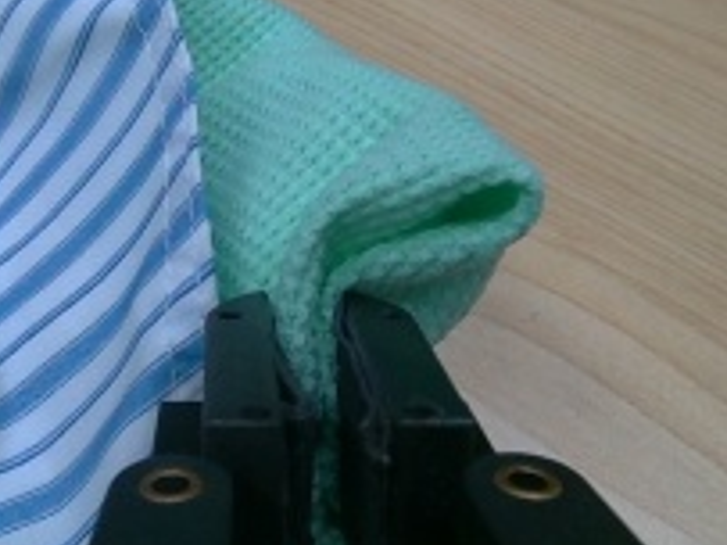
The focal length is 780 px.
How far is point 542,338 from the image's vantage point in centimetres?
17.3

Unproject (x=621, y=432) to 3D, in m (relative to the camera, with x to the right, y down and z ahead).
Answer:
(0.050, 0.032, 0.163)

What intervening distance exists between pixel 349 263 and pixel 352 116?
21 mm

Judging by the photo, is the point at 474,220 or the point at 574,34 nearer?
the point at 474,220

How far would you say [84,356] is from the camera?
0.108 m

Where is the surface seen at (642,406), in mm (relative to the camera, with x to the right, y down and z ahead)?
(55, 27, 167)

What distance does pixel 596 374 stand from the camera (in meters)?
0.169

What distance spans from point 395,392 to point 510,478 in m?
0.014

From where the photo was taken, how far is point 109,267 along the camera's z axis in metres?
0.113

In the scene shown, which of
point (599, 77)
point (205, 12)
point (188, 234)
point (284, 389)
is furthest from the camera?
point (599, 77)

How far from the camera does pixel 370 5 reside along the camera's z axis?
228 mm

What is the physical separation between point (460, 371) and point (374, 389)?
0.286 ft

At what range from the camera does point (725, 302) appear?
18.3 cm

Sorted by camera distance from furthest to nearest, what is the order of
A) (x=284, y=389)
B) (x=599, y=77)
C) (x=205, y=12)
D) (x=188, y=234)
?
(x=599, y=77) > (x=205, y=12) > (x=188, y=234) > (x=284, y=389)

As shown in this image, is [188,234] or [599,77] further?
[599,77]

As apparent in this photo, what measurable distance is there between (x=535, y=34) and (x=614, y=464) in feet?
0.405

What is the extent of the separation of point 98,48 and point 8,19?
0.018 metres

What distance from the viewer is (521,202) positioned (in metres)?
0.105

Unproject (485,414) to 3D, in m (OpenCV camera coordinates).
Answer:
(0.024, 0.029, 0.161)

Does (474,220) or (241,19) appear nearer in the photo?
(474,220)

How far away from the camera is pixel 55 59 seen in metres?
0.122

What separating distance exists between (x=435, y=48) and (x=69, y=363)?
148 millimetres

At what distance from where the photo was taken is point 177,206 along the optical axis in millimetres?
110
